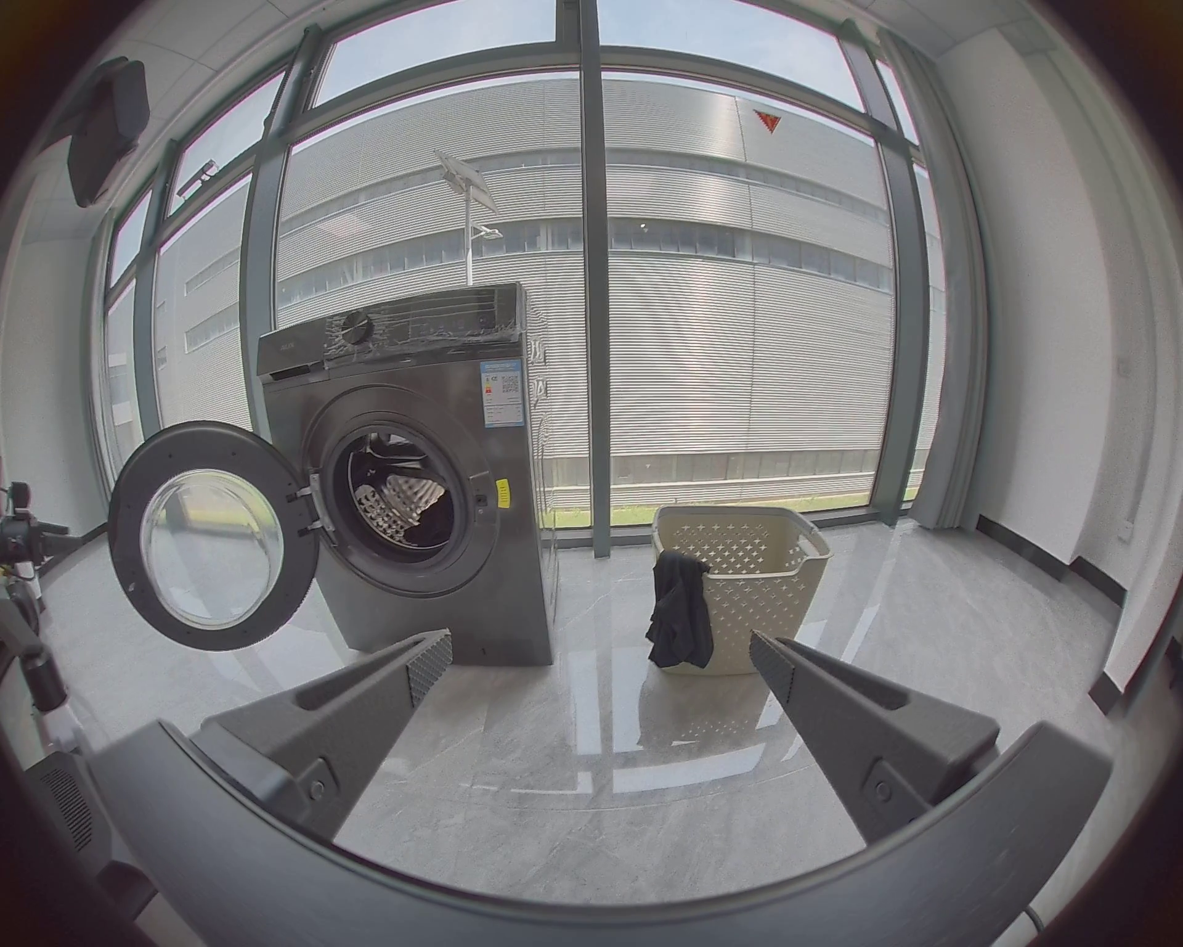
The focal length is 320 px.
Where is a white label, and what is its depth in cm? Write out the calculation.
Pixel: (499, 376)
Endpoints: (500, 360), (504, 426)
Size in pixels = sqrt((504 - 500)^2 + (426 - 360)^2) = 66 px
Real size ≈ 11.0 cm
Depth = focal length * real size / size in pixels = 320 * 11.0 / 66 = 53.3 cm
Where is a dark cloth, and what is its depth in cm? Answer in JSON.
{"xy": [679, 632], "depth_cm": 53.2}
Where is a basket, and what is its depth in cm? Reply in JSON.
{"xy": [766, 557], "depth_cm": 79.6}
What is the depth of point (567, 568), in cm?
114.1
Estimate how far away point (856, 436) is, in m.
1.261
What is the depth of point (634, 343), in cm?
108.7
